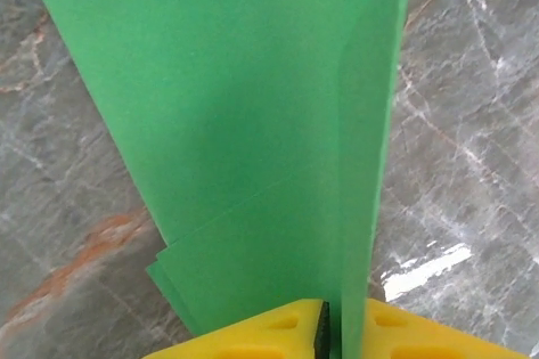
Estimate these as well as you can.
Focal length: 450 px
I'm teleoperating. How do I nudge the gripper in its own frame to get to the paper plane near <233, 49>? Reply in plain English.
For the jaws to reach the paper plane near <233, 49>, they need to travel 0.8 inches to the left, 2.1 inches up and 0.6 inches forward.
